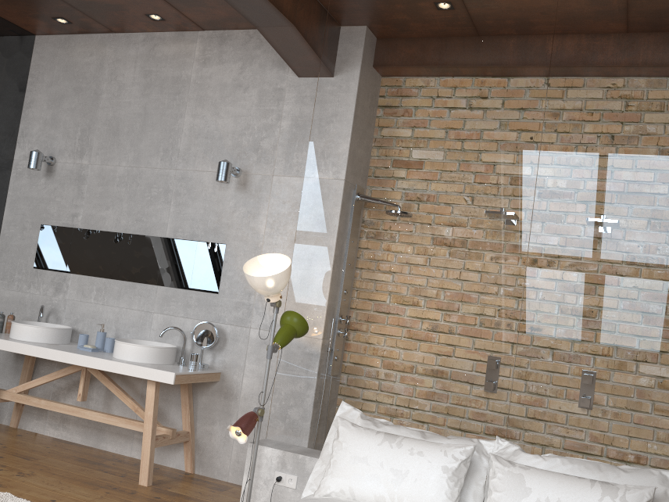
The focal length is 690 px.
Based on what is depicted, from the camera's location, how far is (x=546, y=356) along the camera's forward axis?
3.61m

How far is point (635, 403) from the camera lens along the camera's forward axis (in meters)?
3.41

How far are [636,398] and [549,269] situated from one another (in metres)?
0.78

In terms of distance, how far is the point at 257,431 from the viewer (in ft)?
12.5

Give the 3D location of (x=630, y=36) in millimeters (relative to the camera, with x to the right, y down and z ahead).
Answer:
(1576, -1144, 3654)

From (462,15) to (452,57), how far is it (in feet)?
0.84

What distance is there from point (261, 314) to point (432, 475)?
85.2 inches

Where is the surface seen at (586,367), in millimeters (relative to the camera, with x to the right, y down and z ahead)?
(1298, 598, 3522)

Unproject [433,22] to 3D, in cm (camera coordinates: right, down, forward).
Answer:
(59, -136, 411)

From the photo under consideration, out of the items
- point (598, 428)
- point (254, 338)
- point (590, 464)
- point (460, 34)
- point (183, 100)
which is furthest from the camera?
point (183, 100)

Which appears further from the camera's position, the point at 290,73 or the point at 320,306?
the point at 290,73

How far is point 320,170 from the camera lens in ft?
14.0

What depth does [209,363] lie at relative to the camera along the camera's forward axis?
514 centimetres

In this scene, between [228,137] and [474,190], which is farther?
[228,137]

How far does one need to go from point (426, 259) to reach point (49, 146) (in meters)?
3.76

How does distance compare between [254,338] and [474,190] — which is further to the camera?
[254,338]

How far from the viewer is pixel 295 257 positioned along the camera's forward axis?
14.0ft

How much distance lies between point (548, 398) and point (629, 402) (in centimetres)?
40

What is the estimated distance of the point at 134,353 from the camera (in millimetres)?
4853

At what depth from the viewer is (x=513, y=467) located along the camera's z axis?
10.3 ft

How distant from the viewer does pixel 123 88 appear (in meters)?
5.81

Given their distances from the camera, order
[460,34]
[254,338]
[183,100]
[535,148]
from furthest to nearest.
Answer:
1. [183,100]
2. [254,338]
3. [460,34]
4. [535,148]

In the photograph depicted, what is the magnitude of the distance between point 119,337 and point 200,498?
1.60 meters
